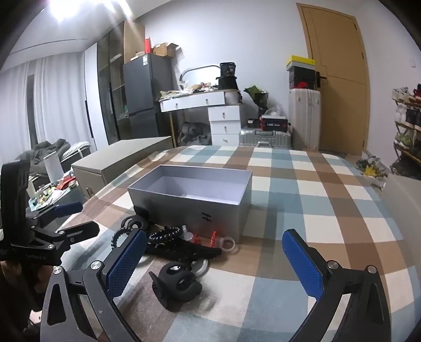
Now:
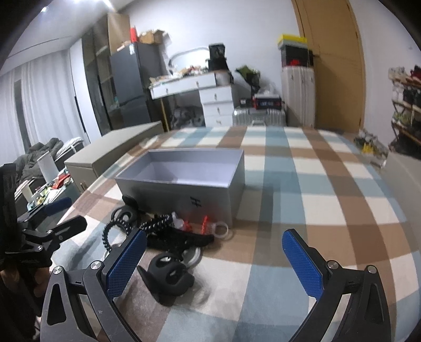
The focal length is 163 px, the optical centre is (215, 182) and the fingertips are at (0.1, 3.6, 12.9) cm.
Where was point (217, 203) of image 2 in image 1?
[226, 219]
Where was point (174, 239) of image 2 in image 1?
[183, 250]
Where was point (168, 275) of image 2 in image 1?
[178, 283]
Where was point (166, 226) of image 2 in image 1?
[177, 238]
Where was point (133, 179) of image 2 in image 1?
[145, 191]
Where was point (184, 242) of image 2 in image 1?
[193, 253]
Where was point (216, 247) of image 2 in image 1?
[223, 260]
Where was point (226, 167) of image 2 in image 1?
[236, 186]
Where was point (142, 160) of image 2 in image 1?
[154, 173]
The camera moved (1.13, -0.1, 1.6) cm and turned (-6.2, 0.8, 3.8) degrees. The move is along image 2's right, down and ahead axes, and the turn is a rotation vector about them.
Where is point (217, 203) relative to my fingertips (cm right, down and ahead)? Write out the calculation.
Match in image 1: (226, 219)
Lens distortion: small
With the camera's turn undone = (226, 219) rotated by (6.2, -0.8, -3.8) degrees = (225, 200)
Parallax in x = 225 − 217 = 8 px, too small to triangulate
Depth by eye ≈ 18.4 cm
Right of the camera = (x − centre x) × depth ÷ focal length = (217 − 215) × 18.4 ÷ 163 = 0.2 cm
Down from the camera = (y − centre y) × depth ÷ focal length = (203 − 182) × 18.4 ÷ 163 = 2.4 cm
From the fingertips = (right, down, depth) − fingertips = (0.2, 2.4, 18.4) − (0.1, 3.6, 12.9) = (0.1, -1.2, 5.5) cm
Between the fingers? no
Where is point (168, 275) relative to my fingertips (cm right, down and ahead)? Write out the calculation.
Match in image 1: (178, 283)
Lens distortion: too large to triangulate
Depth by eye ≈ 12.4 cm
Right of the camera ≈ -4.2 cm
Down from the camera ≈ 8.3 cm
From the fingertips = (right, down, depth) − fingertips = (-4.2, 8.3, 12.4) − (0.1, 3.6, 12.9) = (-4.3, 4.7, -0.5) cm
Between the fingers? no
